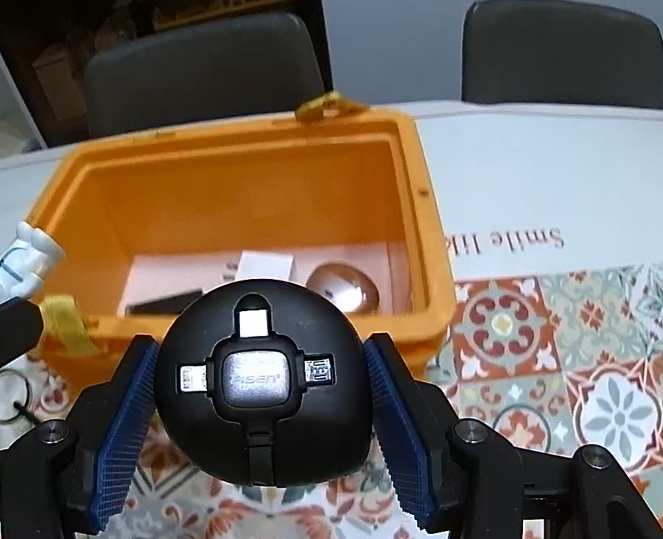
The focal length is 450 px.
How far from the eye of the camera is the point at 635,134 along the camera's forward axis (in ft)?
1.704

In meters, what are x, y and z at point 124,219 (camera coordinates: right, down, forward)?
(-0.192, -0.045, 0.387)

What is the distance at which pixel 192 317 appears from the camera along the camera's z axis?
0.351ft

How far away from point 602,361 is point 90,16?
1400mm

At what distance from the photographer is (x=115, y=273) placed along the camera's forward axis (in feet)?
1.283

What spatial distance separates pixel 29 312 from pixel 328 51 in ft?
2.975

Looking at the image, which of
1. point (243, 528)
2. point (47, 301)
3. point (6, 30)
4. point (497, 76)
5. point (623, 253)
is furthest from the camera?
point (6, 30)

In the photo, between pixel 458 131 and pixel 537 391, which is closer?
pixel 537 391

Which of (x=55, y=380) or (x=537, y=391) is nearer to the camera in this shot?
(x=537, y=391)

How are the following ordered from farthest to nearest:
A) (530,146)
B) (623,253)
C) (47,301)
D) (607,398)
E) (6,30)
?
(6,30) → (530,146) → (623,253) → (607,398) → (47,301)

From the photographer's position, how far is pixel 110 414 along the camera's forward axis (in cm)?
7.8

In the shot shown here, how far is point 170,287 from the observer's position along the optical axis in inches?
15.96

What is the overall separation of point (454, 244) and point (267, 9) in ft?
2.667

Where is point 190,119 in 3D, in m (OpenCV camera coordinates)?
(-0.213, -0.229, 0.637)

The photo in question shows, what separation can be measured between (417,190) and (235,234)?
0.649 feet

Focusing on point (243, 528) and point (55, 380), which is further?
point (55, 380)

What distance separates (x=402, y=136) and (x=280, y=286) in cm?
22.4

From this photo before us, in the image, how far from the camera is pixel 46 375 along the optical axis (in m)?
0.358

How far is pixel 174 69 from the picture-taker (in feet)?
1.959

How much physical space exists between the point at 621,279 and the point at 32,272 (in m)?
0.463

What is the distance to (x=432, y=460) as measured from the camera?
0.075 metres

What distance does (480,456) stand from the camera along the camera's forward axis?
0.074 m

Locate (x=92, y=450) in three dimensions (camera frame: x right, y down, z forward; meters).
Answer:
(-0.041, 0.034, 0.068)
